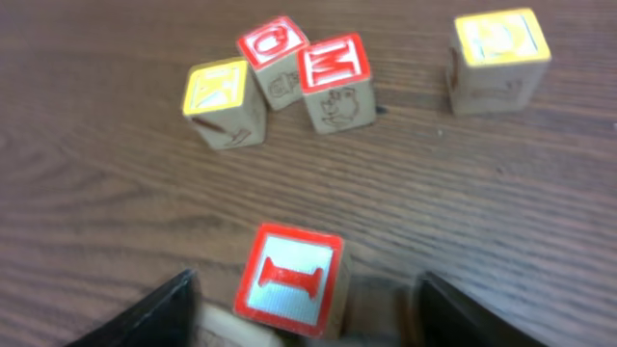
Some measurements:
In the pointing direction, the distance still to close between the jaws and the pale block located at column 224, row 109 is 6.6 centimeters.
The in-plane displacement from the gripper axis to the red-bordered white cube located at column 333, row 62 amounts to 1.2 centimeters right and 5.8 centimeters up.
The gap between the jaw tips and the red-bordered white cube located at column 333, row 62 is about 9.4 centimeters.
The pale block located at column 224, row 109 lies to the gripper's left.
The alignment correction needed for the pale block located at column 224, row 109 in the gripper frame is 3.7 centimeters left and 3.9 centimeters up.
